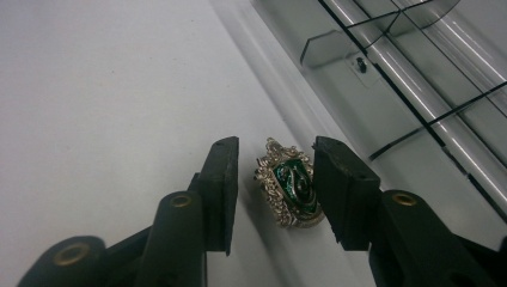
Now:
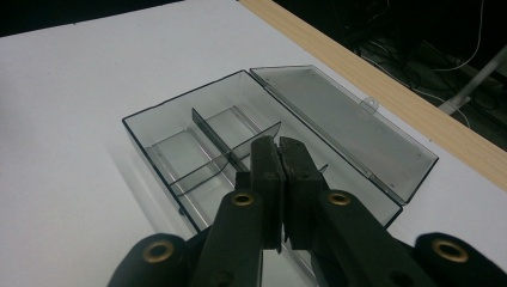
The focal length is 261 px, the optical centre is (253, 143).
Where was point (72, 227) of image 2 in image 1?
[162, 82]
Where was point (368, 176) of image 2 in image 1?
out of view
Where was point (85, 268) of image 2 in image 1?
[182, 137]
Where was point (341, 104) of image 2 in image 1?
out of view
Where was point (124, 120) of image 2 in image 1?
out of view
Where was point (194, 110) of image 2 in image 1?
out of view
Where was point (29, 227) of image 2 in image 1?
[105, 71]
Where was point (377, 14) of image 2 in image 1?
out of view
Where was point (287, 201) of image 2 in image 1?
on the gripper
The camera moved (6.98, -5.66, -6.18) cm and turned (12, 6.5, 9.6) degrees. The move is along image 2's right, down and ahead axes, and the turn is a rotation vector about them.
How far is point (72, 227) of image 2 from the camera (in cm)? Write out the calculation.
Match in image 1: (162, 82)
Lens distortion: small
Corrected for the turn = (162, 82) rotated by (-12, -6.5, -9.6) degrees = (125, 155)
Disparity in y = 155 − 227 = -72 px
Pixels from centre = 155 − 143 = 12 px
Depth = (focal length × move down − pixels from centre × move ahead) ÷ disparity = (261 × (-5.66) − 12 × (-6.18)) ÷ (-72) = (-1477.26 − (-74.16)) ÷ (-72) = -1403.1 ÷ (-72) = 19.5 cm
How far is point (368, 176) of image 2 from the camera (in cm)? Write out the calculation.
Match in image 1: out of view, so can't triangulate
Depth by eye ≈ 19.5 cm
